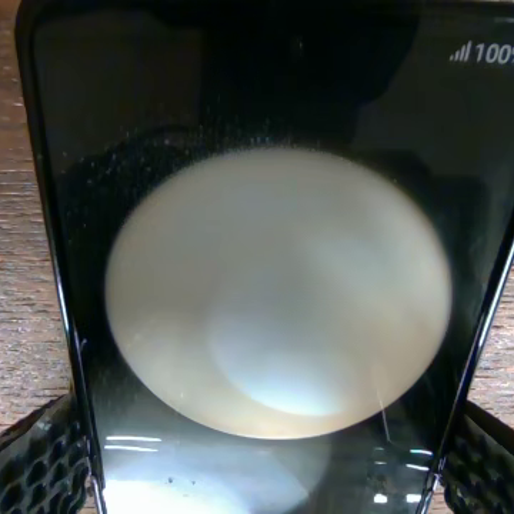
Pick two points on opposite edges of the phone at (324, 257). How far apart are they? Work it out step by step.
True span ≈ 7.6 cm
Opposite edges: (53, 257), (513, 257)
Apparent span = 513 − 53 = 460 px
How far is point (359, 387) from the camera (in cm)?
8.2
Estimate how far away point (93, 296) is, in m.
0.076
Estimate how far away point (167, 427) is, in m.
0.087
